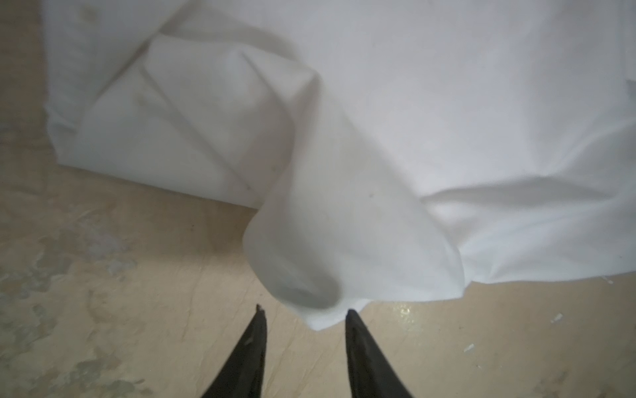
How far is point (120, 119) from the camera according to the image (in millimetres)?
101

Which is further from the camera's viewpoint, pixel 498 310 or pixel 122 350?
pixel 498 310

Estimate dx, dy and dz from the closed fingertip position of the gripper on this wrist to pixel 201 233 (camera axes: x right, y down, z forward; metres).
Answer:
(-0.055, -0.030, 0.026)

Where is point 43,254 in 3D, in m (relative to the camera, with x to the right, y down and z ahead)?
(-0.131, 0.029, 0.110)

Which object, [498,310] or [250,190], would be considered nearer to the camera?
[250,190]

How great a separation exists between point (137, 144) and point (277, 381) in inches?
6.27

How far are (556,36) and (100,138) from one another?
238 millimetres

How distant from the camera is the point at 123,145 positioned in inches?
4.11

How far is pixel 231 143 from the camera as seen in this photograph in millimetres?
110

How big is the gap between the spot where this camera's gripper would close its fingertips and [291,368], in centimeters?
8.2

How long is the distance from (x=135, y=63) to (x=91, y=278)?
104mm

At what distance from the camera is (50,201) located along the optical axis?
105mm

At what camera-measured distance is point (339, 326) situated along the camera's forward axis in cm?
14.8

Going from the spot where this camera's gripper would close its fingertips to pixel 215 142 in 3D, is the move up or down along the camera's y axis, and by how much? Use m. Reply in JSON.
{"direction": "up", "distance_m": 0.074}

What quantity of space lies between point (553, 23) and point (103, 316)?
0.285 m

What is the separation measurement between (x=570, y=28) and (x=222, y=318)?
0.247 metres

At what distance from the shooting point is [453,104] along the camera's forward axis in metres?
0.120

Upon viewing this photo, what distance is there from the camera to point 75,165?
10.4cm

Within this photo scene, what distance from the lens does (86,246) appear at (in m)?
0.113

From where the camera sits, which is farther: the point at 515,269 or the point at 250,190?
the point at 515,269

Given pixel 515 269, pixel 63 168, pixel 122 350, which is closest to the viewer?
pixel 63 168

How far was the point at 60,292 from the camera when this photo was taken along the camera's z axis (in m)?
0.116

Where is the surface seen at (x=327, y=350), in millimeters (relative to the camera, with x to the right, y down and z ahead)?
(14, 101, 151)

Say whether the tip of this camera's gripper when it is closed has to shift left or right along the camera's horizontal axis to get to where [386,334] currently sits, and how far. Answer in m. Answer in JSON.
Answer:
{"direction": "right", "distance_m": 0.057}

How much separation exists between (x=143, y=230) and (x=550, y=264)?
264mm

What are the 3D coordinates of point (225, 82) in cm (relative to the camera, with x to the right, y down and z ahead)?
(-3.7, -4.7, 10.1)

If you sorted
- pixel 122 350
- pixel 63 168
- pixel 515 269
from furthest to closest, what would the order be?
pixel 515 269 > pixel 122 350 > pixel 63 168
